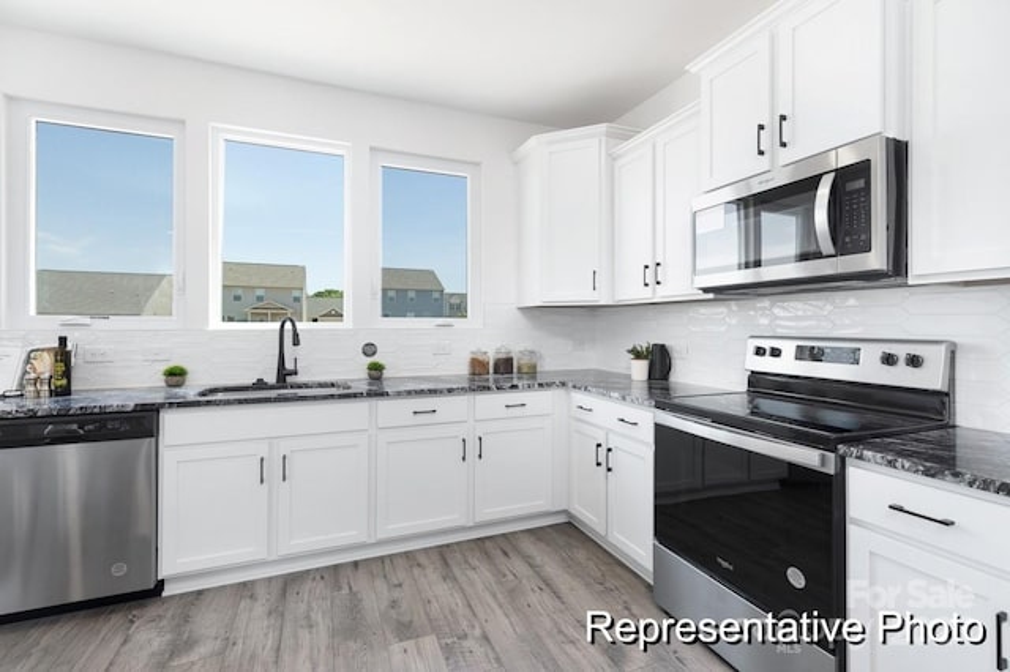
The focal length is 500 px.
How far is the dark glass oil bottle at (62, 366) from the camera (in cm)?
239.8
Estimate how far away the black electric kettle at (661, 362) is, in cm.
304.3
